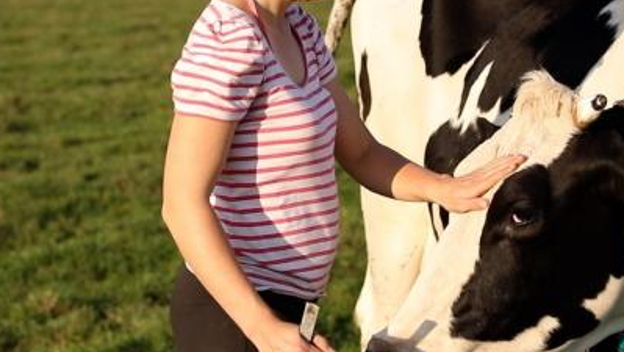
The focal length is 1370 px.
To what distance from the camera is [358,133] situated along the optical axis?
3.50 metres

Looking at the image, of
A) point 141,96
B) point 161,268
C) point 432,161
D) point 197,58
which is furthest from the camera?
point 141,96

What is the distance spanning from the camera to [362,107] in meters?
5.84

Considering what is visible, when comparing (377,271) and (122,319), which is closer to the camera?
(377,271)

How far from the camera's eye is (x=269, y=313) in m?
2.85

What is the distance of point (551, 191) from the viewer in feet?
10.3

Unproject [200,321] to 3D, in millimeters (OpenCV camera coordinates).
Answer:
(-259, 339, 3194)

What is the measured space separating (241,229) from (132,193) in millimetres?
6909

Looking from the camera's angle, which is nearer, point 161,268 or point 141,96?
point 161,268

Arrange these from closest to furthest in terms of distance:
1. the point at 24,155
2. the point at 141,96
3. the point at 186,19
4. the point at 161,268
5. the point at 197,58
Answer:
the point at 197,58 → the point at 161,268 → the point at 24,155 → the point at 141,96 → the point at 186,19

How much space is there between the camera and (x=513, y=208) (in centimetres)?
315

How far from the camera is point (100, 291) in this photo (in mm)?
7460

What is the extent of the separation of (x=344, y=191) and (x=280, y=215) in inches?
277

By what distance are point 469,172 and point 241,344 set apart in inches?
26.7

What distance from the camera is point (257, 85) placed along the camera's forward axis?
2.94 m

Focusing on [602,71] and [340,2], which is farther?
[340,2]

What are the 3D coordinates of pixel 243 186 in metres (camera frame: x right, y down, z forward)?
(-0.15, 0.02, 3.05)

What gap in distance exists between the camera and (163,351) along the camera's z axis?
249 inches

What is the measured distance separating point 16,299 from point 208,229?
15.6ft

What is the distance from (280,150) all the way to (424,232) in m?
2.46

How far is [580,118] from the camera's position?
319cm

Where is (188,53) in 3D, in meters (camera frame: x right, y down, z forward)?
(-0.27, -0.26, 2.93)

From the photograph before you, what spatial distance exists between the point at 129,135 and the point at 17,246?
391 cm
